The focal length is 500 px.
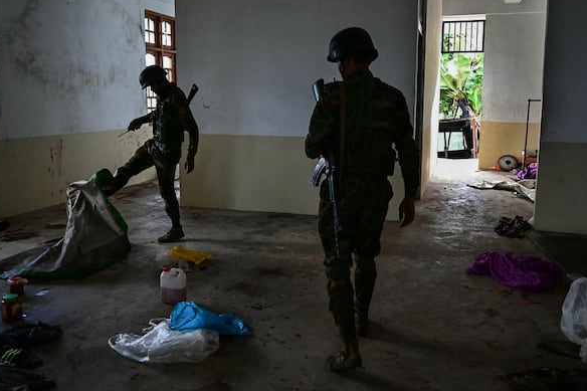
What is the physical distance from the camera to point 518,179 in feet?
26.2

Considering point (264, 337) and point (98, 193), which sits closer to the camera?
point (264, 337)

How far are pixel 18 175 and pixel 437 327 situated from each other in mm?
4958

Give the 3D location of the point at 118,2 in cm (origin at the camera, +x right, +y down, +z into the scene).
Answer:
(-255, -281, 717)

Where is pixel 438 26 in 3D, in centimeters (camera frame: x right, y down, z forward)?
(242, -282, 825)

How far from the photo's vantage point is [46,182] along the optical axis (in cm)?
613

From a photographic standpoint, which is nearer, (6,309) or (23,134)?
(6,309)

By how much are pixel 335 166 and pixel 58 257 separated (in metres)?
2.46

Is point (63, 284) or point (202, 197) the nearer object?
point (63, 284)

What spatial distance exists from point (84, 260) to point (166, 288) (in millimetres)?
967

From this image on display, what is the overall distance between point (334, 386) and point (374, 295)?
3.75ft

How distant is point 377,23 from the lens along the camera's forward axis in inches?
206

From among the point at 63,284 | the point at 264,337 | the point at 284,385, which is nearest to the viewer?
the point at 284,385

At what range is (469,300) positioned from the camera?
11.0ft

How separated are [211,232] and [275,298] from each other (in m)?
1.85

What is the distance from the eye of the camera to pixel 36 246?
4462 millimetres

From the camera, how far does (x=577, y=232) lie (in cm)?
498

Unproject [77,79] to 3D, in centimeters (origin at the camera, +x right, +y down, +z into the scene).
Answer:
(-284, -152, 652)

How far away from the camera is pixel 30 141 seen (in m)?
5.85

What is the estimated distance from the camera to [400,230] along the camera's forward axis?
5069 millimetres

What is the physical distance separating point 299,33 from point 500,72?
5.08 m

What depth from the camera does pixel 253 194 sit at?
6.02 m

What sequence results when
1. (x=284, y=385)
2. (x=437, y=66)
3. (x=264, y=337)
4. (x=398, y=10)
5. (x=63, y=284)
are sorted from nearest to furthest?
(x=284, y=385), (x=264, y=337), (x=63, y=284), (x=398, y=10), (x=437, y=66)
